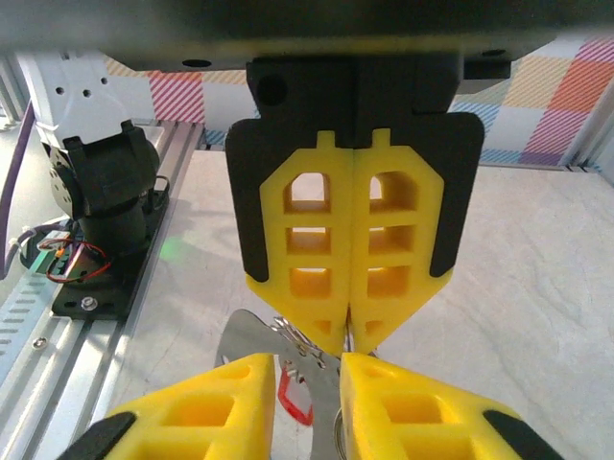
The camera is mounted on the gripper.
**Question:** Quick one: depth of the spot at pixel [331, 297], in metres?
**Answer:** 0.094 metres.

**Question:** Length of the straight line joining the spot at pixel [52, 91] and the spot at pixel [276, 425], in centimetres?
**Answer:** Approximately 31.2 centimetres.

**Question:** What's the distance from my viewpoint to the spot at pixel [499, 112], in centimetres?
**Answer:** Roughly 68.1 centimetres.

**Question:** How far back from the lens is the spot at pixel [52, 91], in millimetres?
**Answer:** The depth is 283 millimetres.

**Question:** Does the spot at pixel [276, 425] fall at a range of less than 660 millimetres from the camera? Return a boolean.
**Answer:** true

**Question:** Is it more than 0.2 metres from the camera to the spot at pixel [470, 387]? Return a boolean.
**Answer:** true

